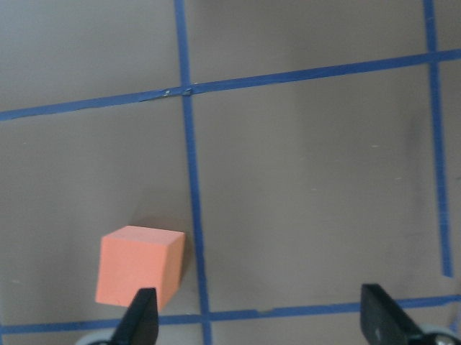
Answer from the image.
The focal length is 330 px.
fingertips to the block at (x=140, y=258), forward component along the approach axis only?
Approx. 13cm.
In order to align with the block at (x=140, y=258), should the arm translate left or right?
Looks like left.
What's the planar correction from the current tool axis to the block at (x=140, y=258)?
You'd move 9cm left and 3cm down.
